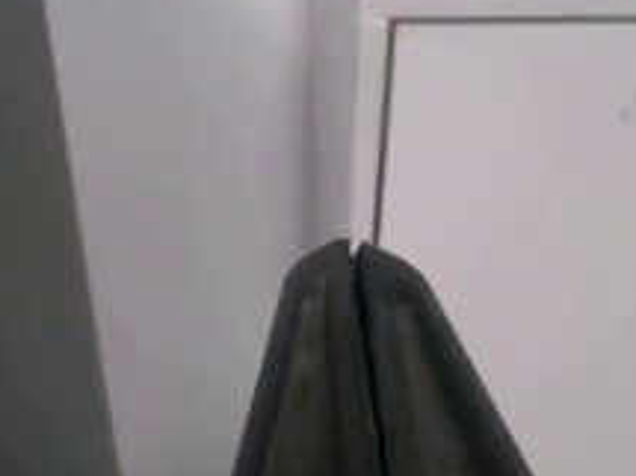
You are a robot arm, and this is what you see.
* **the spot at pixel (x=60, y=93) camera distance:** 22.9 inches.
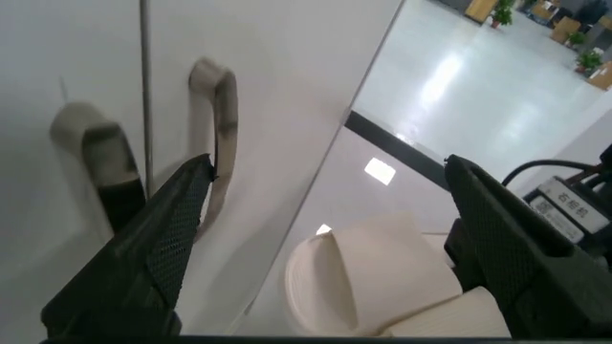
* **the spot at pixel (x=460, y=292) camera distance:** 8.9 inches.
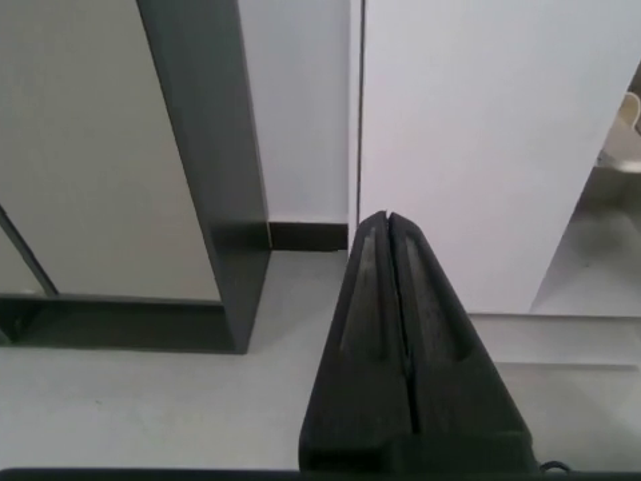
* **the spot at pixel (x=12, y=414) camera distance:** 24.1 inches.
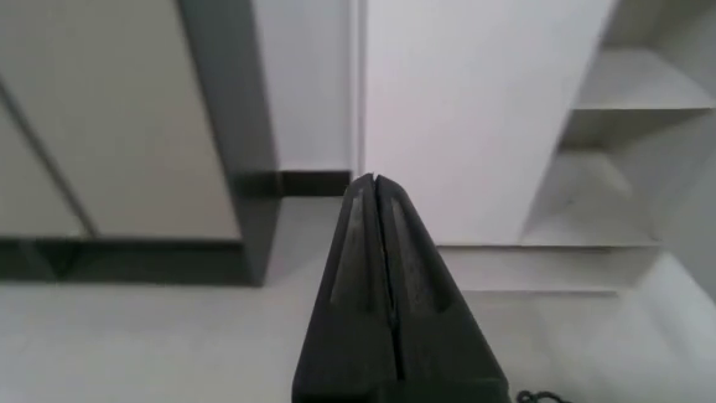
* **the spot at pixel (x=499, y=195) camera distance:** 20.4 inches.
